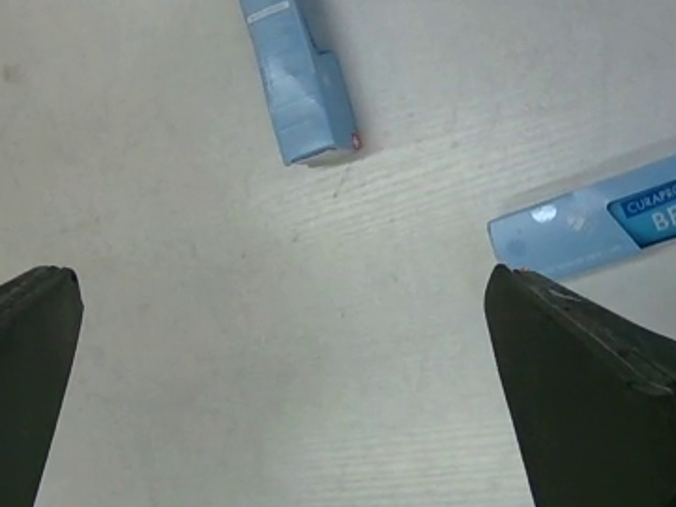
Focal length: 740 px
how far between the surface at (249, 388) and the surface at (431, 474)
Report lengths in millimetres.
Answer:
118 millimeters.
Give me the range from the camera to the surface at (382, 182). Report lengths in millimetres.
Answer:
420 millimeters.
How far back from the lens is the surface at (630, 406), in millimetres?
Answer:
92 millimeters.
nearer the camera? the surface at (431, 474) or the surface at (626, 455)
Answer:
The surface at (626, 455).
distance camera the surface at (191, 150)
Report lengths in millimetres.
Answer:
465 millimeters.
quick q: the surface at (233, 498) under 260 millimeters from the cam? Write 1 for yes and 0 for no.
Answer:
0
